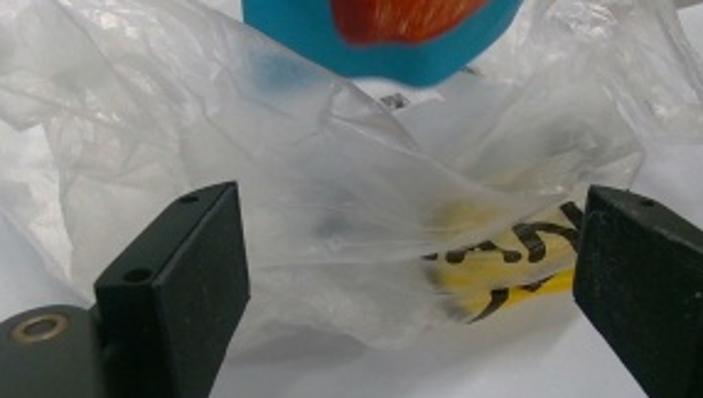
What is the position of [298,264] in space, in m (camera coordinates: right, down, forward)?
(-0.019, 0.024, 0.194)

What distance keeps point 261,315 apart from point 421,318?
6.0cm

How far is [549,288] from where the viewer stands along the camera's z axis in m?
0.223

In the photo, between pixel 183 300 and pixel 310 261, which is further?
pixel 310 261

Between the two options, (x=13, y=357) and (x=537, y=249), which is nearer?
(x=13, y=357)

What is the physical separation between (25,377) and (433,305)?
0.160 meters

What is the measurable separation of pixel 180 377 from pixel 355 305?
12.4 centimetres

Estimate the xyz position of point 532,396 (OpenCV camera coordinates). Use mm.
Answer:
(69, 76, 196)

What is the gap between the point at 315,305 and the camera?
194 millimetres

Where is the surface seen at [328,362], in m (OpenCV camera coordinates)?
(-0.008, 0.059, 0.189)

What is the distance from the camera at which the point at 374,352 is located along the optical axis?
19.5 cm

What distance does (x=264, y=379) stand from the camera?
0.592ft

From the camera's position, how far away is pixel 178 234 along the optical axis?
0.272 feet

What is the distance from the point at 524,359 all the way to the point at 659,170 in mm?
172

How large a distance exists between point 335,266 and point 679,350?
0.131m

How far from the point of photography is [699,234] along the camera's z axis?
82mm

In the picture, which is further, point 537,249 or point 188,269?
point 537,249

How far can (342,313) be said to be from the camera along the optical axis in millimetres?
196

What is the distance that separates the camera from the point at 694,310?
7.4cm

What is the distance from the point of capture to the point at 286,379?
182 mm

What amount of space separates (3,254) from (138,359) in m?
0.154
